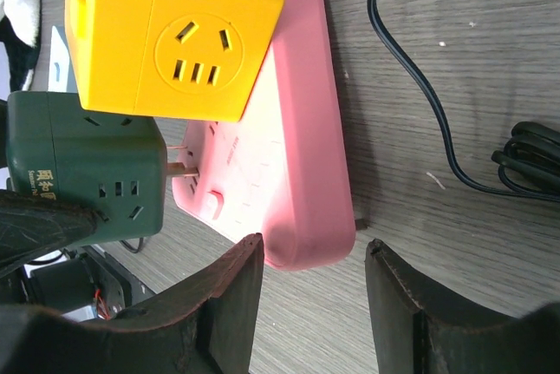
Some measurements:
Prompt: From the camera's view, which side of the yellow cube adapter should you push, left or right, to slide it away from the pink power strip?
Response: right

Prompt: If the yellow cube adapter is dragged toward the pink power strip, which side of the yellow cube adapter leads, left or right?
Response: right

